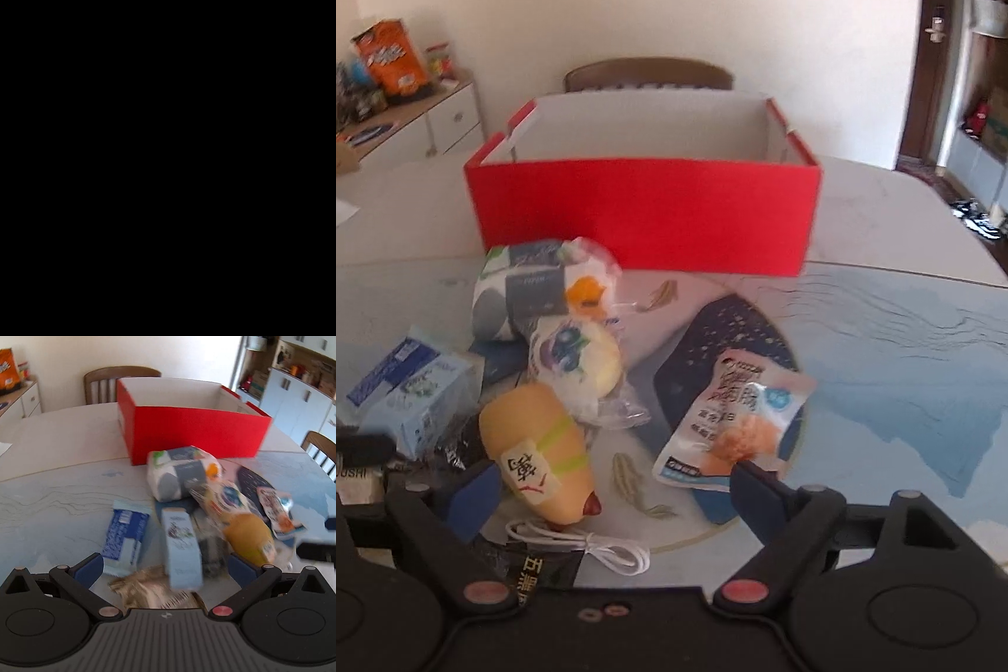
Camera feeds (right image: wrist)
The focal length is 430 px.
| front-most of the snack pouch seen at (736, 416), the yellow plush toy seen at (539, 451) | yellow plush toy |
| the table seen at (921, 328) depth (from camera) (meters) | 0.347 |
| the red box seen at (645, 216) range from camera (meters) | 0.341 |
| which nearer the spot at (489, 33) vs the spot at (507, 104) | spot at (489, 33) |
